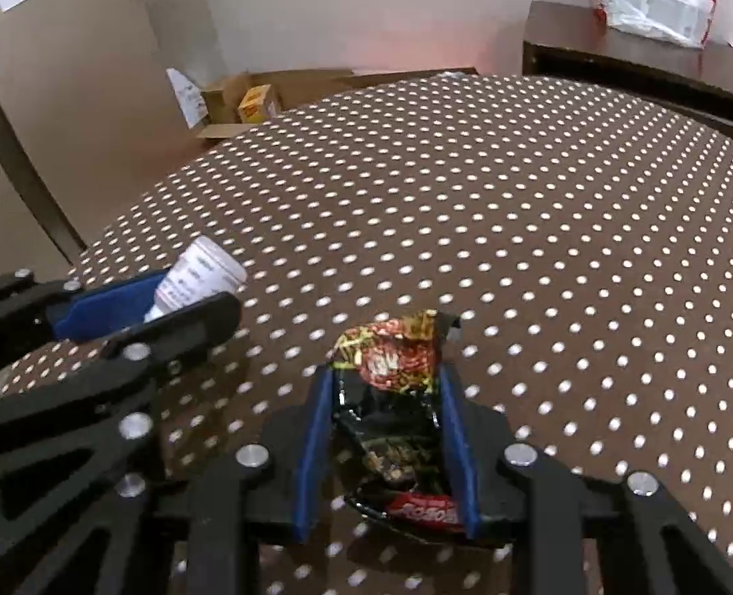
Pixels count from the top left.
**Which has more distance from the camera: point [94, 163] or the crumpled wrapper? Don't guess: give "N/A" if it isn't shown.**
Point [94, 163].

